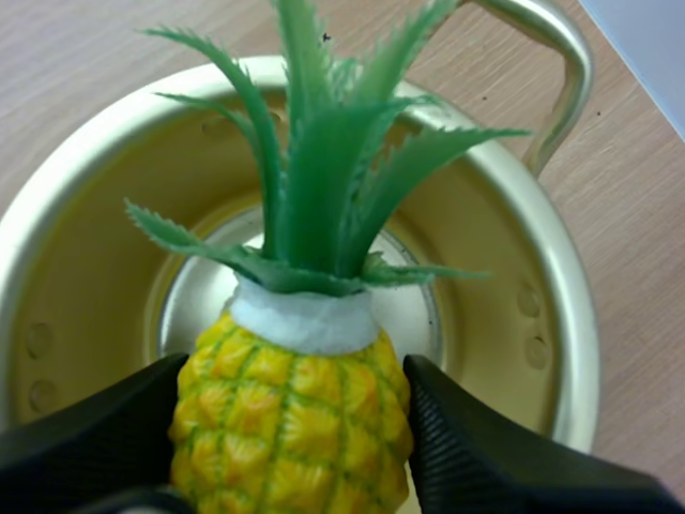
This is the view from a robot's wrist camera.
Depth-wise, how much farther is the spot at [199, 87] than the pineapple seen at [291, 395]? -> 2.9 centimeters
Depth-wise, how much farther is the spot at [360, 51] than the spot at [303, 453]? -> 11.5 centimeters
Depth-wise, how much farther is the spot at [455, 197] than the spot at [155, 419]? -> 3.6 centimeters
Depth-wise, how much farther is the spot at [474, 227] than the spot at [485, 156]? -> 2.3 centimeters
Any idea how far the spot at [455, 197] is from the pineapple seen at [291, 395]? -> 8.2 centimeters
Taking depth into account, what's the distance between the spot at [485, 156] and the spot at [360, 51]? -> 11.1 centimeters
